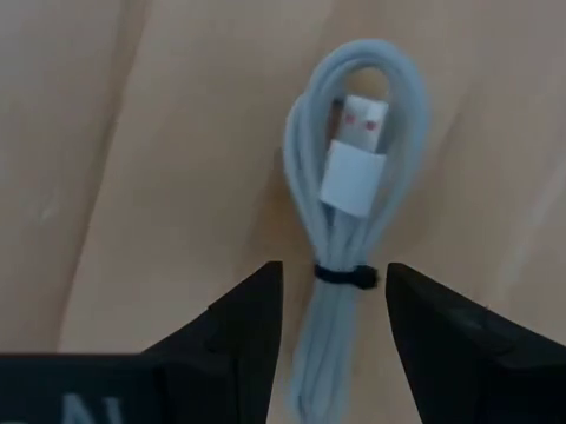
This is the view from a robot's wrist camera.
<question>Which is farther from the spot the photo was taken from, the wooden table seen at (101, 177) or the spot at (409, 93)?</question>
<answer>The wooden table seen at (101, 177)</answer>
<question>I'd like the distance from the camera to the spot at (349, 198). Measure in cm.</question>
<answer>9.8cm</answer>
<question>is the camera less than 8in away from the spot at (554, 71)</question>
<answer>Yes</answer>
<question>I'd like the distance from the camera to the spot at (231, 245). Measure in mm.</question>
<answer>133mm</answer>
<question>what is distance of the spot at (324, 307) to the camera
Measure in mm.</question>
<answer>118mm</answer>
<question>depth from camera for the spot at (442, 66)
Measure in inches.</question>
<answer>4.8in</answer>
